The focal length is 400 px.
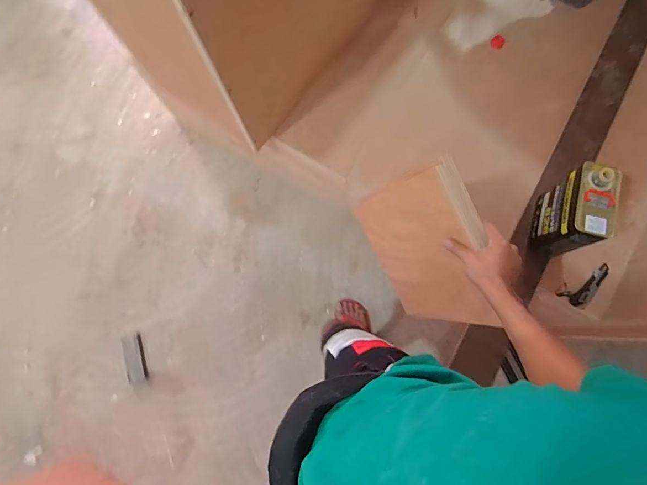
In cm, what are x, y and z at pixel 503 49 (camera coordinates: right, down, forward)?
(56.0, -60.0, 120.8)

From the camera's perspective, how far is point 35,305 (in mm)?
1554

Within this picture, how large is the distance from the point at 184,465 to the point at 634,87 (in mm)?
2054

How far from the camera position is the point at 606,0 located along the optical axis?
1168 millimetres

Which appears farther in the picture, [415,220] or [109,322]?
[109,322]

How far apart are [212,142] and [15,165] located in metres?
0.810

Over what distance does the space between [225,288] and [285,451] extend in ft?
3.392

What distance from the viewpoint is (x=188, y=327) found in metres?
1.536

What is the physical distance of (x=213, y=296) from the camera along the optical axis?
154.3cm

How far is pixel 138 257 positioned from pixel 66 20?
3.973ft

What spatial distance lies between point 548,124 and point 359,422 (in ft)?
3.515

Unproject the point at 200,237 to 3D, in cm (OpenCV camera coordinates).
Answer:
(-46.8, -1.8, 158.6)

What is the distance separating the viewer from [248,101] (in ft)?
3.684

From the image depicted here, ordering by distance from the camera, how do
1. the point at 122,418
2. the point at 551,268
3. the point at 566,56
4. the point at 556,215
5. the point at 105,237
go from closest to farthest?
the point at 556,215
the point at 551,268
the point at 566,56
the point at 122,418
the point at 105,237

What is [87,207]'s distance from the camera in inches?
63.88

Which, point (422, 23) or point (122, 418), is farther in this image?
point (122, 418)

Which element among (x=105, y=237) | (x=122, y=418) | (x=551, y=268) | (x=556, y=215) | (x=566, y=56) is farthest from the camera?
(x=105, y=237)

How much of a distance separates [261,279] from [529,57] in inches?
46.04

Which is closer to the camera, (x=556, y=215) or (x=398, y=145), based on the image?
(x=556, y=215)

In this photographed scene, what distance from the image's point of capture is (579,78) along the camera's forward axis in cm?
115.9

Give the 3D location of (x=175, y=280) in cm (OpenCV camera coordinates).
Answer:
(-55.1, 14.3, 156.0)

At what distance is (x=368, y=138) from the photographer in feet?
3.943

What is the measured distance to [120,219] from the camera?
5.229 ft
